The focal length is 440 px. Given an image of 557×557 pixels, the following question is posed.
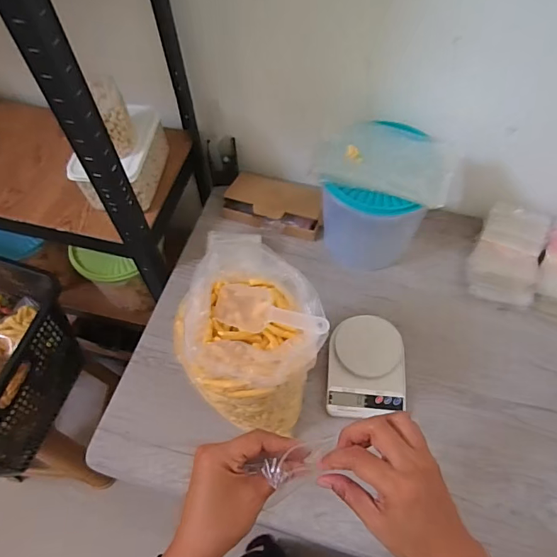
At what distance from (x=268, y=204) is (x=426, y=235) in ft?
1.056

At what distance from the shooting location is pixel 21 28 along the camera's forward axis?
511mm

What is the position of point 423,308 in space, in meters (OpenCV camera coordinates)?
(0.271, 0.062, 0.833)

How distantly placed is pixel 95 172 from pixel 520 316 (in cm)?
75.7

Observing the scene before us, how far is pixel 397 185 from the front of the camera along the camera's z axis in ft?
2.388

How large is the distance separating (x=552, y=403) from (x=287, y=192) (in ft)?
2.027

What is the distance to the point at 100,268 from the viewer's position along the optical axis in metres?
1.012

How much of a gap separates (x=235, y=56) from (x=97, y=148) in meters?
0.333

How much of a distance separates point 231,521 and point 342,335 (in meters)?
0.471

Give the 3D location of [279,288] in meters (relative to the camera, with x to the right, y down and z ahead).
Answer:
(0.001, 0.018, 0.595)

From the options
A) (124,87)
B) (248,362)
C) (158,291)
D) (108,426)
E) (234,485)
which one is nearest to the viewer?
(234,485)

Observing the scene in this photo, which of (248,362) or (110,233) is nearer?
(248,362)

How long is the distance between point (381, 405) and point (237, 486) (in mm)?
435

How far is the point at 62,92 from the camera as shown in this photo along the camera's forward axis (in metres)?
0.582

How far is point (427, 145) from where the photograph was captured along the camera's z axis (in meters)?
0.779

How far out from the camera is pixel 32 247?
3.600ft

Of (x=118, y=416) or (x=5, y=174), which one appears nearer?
(x=118, y=416)

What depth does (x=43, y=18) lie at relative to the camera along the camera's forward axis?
51.9 cm

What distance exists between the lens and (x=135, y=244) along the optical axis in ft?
2.766

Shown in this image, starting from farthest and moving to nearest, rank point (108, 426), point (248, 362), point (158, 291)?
point (158, 291) → point (108, 426) → point (248, 362)

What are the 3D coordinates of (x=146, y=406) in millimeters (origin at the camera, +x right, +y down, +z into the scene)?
(-238, 234, 770)

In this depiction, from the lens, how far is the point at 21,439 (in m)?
0.857

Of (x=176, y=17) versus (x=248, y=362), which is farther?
(x=176, y=17)
